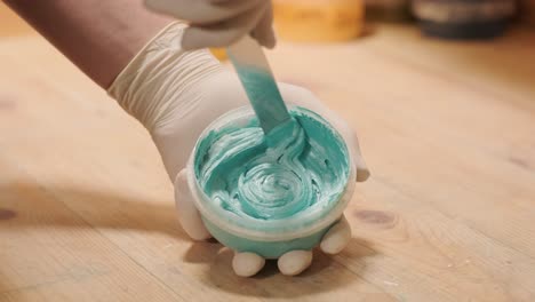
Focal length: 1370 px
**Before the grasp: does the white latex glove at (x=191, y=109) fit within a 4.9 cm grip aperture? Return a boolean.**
false

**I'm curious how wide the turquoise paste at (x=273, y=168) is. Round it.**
9 cm

